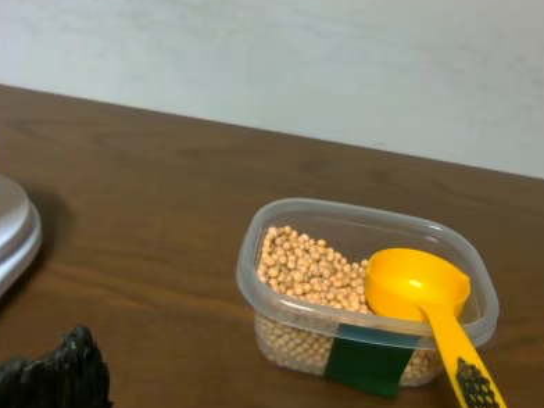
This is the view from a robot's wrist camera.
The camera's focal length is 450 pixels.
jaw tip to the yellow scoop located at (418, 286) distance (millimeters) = 212
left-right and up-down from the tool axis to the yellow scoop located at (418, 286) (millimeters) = right by 66, down by 98
